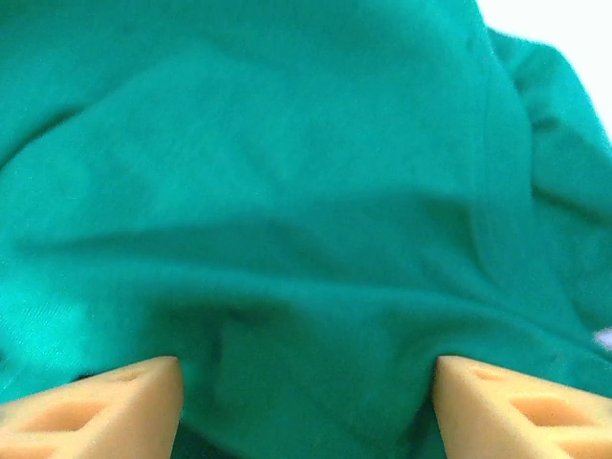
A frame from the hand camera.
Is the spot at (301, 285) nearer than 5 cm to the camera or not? no
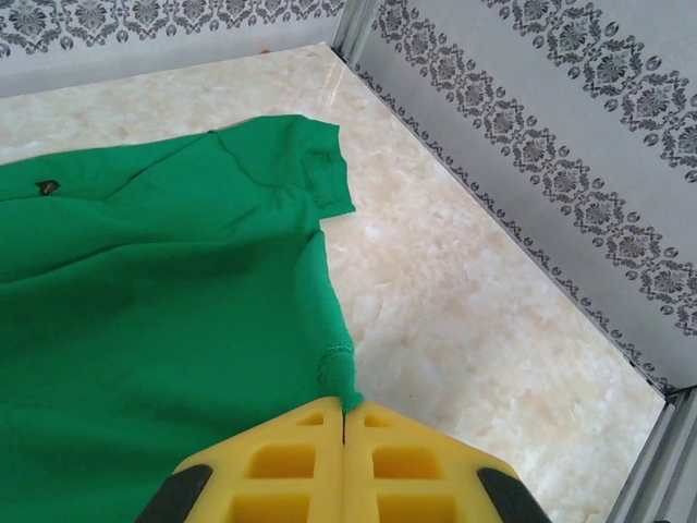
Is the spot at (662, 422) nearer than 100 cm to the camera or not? yes
